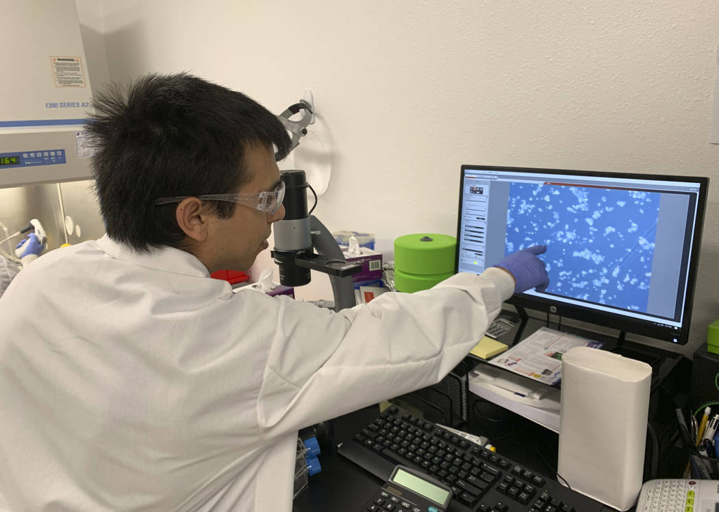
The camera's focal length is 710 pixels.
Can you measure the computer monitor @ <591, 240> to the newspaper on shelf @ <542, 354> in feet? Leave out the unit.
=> 0.7
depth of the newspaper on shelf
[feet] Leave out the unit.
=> 4.2
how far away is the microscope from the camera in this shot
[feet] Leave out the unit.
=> 4.4
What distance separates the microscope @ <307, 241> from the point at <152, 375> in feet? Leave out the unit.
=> 1.6
